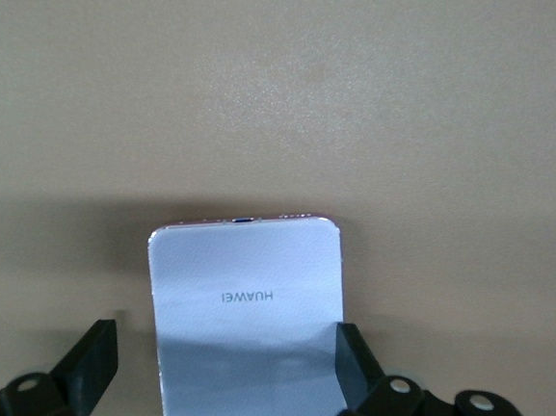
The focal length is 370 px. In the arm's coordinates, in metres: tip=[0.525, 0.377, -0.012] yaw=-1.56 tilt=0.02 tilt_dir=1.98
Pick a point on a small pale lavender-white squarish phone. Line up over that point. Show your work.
Small pale lavender-white squarish phone: at (246, 290)
Spot straight below the gripper: (227, 330)
Offset right in the image ~ 0.009 m
Offset up in the image ~ 0.026 m
Image right, in the arm's axes = (cos(yaw), sin(yaw)) = (cos(-1.56), sin(-1.56)) = (0.011, -1.000)
Image up, in the arm's axes = (-sin(yaw), cos(yaw)) = (1.000, 0.011)
Move = offset right * image right + offset up * image up = 0.009 * (0.011, -1.000) + 0.026 * (1.000, 0.011) = (0.026, -0.009) m
New position = tip + move = (0.525, 0.377) + (0.026, -0.009) = (0.551, 0.368) m
Distance to move = sqrt(0.026**2 + (-0.009)**2) = 0.028 m
Lined up already (within 0.02 m)? 0.028 >= 0.02, so no
